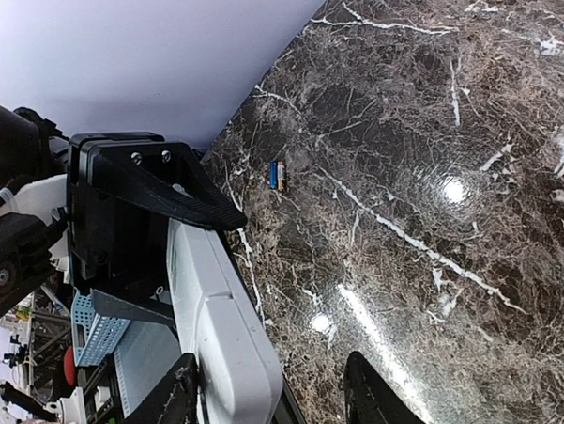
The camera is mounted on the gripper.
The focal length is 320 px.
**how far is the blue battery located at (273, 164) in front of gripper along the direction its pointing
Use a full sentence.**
The approach-axis offset between the TCP and the blue battery located at (273, 164) is 36.8 cm.

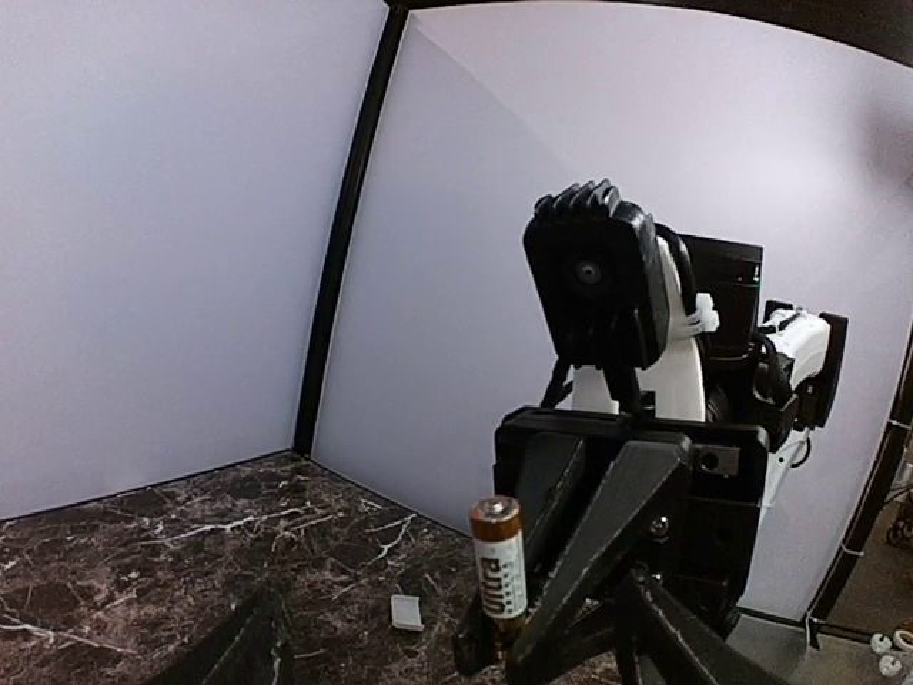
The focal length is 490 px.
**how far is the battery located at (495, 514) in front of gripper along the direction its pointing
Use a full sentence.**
The approach-axis offset between the TCP and the battery located at (495, 514) is 0.9 cm.

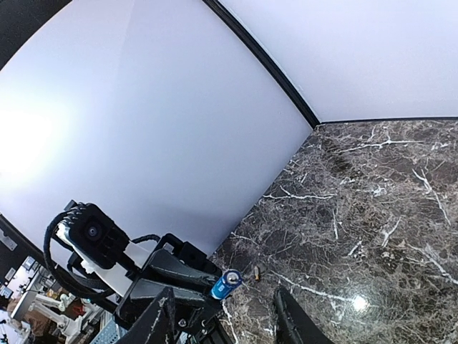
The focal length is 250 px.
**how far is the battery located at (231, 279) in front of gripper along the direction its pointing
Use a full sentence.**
The approach-axis offset between the TCP and the battery located at (231, 279) is 2.0 cm.

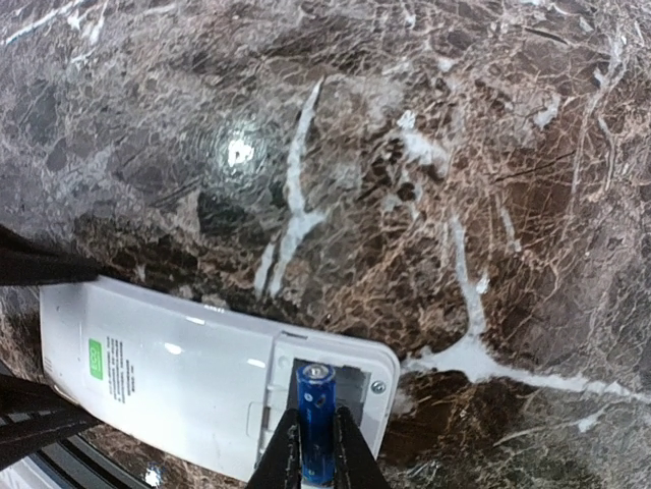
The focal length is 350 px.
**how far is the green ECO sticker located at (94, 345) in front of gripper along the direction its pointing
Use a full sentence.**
The approach-axis offset between the TCP and the green ECO sticker located at (94, 345) is 1.4 cm.

